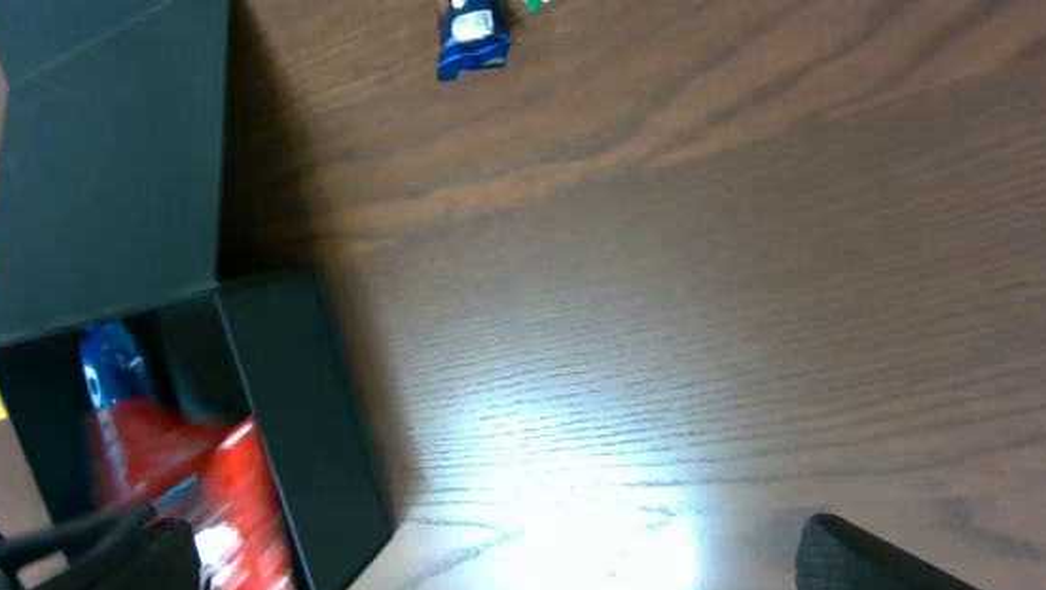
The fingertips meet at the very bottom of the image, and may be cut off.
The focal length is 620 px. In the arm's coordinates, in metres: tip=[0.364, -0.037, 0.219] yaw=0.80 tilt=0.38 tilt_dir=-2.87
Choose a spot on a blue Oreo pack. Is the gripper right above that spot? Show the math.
Blue Oreo pack: pixel (476, 36)
Where the gripper would land: (641, 304)
Error right in the picture ~ -0.079 m
Error up in the picture ~ 0.123 m
Picture right, in the arm's axes = (cos(yaw), sin(yaw)) = (cos(0.80), sin(0.80)) = (0.697, 0.717)
Picture up, in the arm's axes = (-sin(yaw), cos(yaw)) = (-0.717, 0.697)
Move = error right * picture right + error up * picture up = -0.079 * (0.697, 0.717) + 0.123 * (-0.717, 0.697) = (-0.143, 0.029) m
Goal = tip + move = (0.364, -0.037) + (-0.143, 0.029) = (0.221, -0.008) m
Length of the move = sqrt((-0.143)**2 + 0.029**2) = 0.146 m
Lined up (within 0.02 m)? 0.146 >= 0.02, so no
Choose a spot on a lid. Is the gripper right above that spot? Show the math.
Lid: pixel (101, 247)
Where the gripper would land: (641, 304)
Error right in the picture ~ -0.284 m
Error up in the picture ~ 0.024 m
Picture right, in the arm's axes = (cos(yaw), sin(yaw)) = (cos(0.80), sin(0.80)) = (0.697, 0.717)
Picture up, in the arm's axes = (-sin(yaw), cos(yaw)) = (-0.717, 0.697)
Move = error right * picture right + error up * picture up = -0.284 * (0.697, 0.717) + 0.024 * (-0.717, 0.697) = (-0.215, -0.187) m
Goal = tip + move = (0.364, -0.037) + (-0.215, -0.187) = (0.149, -0.224) m
Length of the move = sqrt((-0.215)**2 + (-0.187)**2) = 0.285 m
Lined up (within 0.02 m)? 0.285 >= 0.02, so no
